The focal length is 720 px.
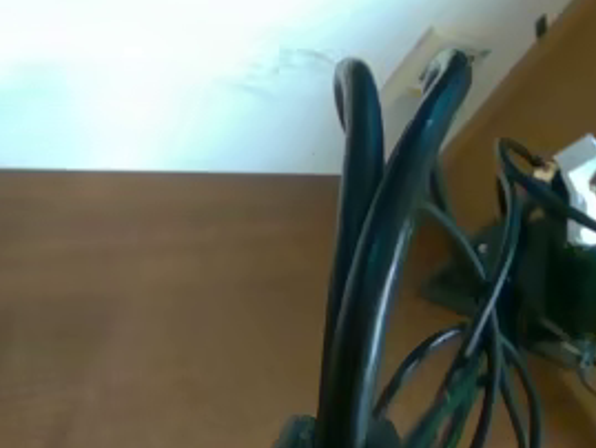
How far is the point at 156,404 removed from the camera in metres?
0.615

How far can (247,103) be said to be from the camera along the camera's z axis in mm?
798

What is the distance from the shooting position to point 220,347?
27.37 inches

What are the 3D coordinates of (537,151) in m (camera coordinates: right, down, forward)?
(0.347, -0.104, 1.016)

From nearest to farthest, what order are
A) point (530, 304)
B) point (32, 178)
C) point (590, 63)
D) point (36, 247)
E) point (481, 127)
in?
point (530, 304) → point (36, 247) → point (32, 178) → point (590, 63) → point (481, 127)

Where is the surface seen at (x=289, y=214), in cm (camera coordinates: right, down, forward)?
(-0.9, -1.3, 89.7)

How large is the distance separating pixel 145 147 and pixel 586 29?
61.8 cm

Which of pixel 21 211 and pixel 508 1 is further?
pixel 508 1

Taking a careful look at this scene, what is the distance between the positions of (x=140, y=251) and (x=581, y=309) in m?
0.451

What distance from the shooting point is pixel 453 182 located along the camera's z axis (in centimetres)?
112.1

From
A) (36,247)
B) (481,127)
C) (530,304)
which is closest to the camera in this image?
(530,304)

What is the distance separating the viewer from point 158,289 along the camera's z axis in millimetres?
702

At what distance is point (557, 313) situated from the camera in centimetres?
40.8

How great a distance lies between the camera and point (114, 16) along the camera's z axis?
2.031 feet

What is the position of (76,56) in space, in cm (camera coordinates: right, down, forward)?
(-19.0, -14.5, 63.3)

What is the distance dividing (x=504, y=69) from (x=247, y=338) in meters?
0.567

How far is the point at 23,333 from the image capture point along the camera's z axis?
59.5 centimetres

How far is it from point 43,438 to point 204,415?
0.452 ft

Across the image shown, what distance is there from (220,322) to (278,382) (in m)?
0.081

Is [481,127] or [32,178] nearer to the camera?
[32,178]

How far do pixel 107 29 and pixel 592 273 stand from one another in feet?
1.464

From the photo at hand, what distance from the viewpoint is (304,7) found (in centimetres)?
71.8
